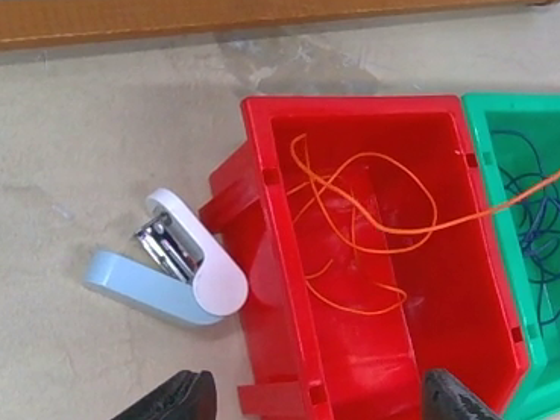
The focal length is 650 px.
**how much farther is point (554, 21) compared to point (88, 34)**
Point (554, 21) sits 19.5 cm further back.

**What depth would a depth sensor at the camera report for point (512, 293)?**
It's 30.8 cm away.

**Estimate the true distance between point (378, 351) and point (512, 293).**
The distance is about 8.5 cm.

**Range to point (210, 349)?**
31.8 cm.

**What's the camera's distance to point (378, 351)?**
It's roughly 35.6 cm from the lens.

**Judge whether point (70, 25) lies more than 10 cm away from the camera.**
yes

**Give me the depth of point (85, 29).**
The camera is 31.2 cm from point (85, 29).

